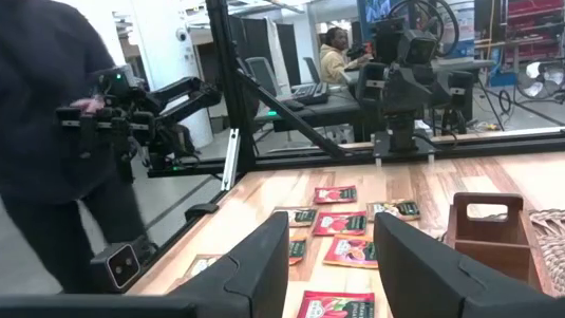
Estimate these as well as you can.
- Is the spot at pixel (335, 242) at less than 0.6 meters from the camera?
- yes
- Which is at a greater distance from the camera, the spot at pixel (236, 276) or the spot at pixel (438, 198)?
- the spot at pixel (438, 198)
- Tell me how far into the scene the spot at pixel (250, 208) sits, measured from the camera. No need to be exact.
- roughly 0.62 meters
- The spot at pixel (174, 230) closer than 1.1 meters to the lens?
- yes
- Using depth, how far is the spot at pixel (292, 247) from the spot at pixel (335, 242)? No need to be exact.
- roughly 0.06 meters
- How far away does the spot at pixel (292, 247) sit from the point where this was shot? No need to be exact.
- roughly 0.47 meters
